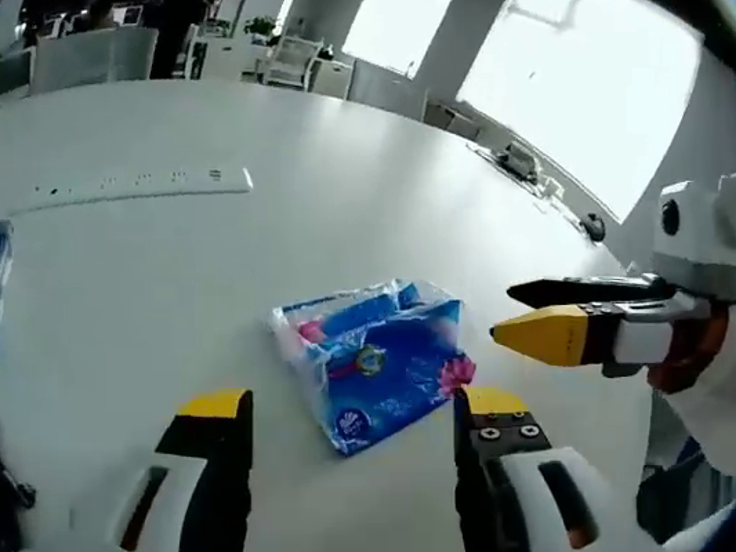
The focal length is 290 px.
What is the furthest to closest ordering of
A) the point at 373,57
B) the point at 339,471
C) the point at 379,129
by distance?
the point at 373,57
the point at 379,129
the point at 339,471

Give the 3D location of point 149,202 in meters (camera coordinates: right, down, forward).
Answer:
(-0.204, -0.067, 0.211)

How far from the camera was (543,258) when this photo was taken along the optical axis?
498 mm

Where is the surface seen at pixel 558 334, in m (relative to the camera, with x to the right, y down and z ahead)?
(0.088, 0.028, 0.112)

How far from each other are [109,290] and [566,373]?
0.45 meters

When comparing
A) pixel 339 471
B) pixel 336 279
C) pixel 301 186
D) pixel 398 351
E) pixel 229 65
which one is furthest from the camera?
pixel 229 65

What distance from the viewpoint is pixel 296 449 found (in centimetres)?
13.6

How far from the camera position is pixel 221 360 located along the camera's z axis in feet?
0.50

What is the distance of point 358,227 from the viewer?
0.31 m

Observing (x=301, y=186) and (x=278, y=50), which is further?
(x=278, y=50)

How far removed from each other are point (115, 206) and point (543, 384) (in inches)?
17.81

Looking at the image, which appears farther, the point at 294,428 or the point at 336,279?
the point at 336,279

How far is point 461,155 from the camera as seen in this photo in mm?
873

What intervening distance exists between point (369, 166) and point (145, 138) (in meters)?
0.35

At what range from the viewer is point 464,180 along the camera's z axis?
0.64m

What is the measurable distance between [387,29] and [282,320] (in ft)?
12.92

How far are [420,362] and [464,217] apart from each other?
328 mm

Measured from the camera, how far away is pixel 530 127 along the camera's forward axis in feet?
5.84

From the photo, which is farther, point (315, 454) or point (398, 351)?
point (398, 351)

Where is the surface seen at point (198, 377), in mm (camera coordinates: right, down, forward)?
(-96, 59, 139)

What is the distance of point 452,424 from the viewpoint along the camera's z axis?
7.18 inches

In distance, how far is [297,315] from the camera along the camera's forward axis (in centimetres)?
19.4

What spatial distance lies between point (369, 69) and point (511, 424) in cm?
133.2
